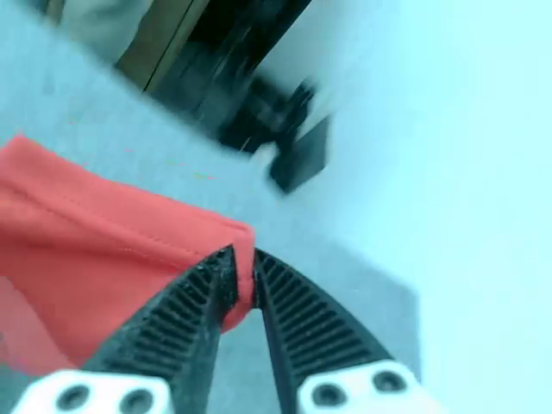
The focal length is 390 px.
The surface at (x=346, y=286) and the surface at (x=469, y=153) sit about 292 millimeters from each other.
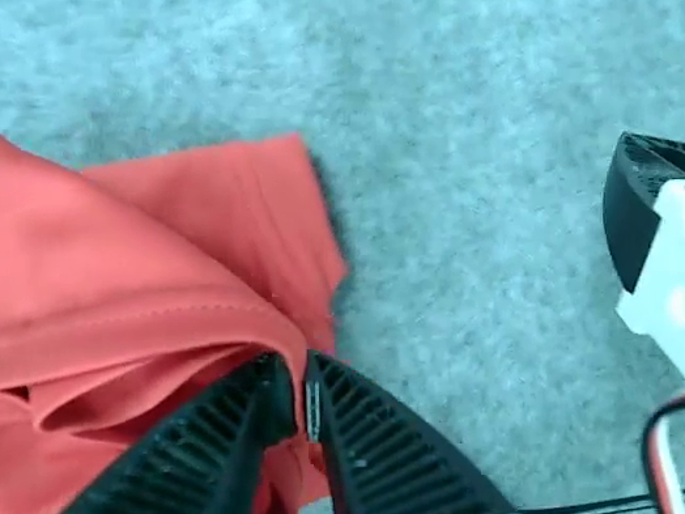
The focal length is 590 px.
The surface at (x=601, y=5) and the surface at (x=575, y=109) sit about 55 millimeters from each other.
